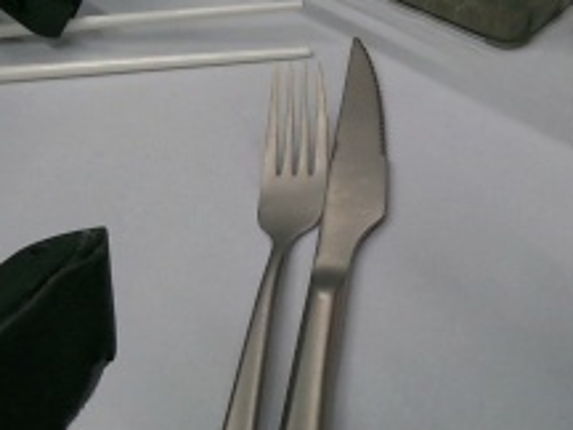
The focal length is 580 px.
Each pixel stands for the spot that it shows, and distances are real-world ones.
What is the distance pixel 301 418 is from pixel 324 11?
0.19m

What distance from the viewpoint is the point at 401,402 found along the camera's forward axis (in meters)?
0.15

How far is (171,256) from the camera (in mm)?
195

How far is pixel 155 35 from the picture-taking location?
28.3 cm

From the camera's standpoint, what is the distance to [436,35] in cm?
23.9

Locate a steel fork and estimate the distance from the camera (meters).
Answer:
(287, 192), 0.200 meters

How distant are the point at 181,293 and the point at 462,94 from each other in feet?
0.41

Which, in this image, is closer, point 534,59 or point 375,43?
point 534,59

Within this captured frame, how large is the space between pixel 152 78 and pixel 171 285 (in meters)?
0.11

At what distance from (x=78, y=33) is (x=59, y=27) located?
2.0 centimetres

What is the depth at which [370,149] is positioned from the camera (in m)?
0.20

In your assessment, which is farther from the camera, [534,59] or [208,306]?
[534,59]

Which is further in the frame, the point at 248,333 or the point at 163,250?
the point at 163,250

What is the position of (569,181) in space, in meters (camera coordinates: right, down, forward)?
(0.091, -0.011, 0.179)

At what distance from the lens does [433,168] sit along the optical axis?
19.4cm

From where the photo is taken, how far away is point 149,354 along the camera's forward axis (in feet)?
0.57

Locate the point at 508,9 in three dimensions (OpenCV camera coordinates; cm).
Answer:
(8.5, -7.9, 21.3)

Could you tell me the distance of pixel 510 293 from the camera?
160 mm
